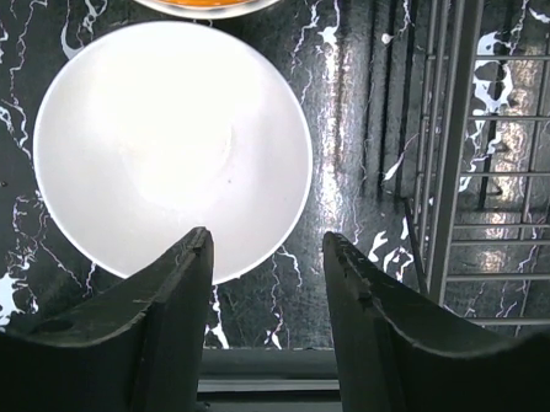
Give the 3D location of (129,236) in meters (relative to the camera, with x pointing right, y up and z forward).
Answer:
(-0.070, -0.015, 0.232)

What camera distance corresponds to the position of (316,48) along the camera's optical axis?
250 millimetres

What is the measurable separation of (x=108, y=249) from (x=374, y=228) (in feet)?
0.497

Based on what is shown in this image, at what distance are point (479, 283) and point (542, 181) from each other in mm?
74

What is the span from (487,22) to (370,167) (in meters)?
0.099

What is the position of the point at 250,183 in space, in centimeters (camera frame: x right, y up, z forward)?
(-1.3, 1.2, 25.2)

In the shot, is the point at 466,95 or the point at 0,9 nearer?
the point at 466,95

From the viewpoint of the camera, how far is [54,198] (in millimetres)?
207

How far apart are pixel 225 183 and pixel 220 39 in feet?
0.313

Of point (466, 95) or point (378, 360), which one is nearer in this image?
point (378, 360)

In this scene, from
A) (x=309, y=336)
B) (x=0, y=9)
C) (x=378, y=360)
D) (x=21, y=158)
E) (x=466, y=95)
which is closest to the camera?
(x=378, y=360)

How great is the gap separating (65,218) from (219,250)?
0.072 meters

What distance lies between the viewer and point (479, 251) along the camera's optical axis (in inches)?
11.68

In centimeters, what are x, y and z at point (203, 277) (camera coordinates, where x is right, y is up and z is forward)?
(-2.0, -2.0, 13.4)

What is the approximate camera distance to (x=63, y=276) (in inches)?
11.42

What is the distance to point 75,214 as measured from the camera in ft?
0.704

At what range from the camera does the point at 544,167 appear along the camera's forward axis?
0.918 feet

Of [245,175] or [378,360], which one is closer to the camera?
[378,360]

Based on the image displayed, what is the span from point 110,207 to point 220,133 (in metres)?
0.072

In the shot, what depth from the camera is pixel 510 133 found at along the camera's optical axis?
271 millimetres

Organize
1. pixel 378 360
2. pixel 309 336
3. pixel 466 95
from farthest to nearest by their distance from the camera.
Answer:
pixel 309 336 → pixel 466 95 → pixel 378 360

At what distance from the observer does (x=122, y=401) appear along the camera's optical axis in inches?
2.54

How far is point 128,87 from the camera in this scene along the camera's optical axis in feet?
0.751
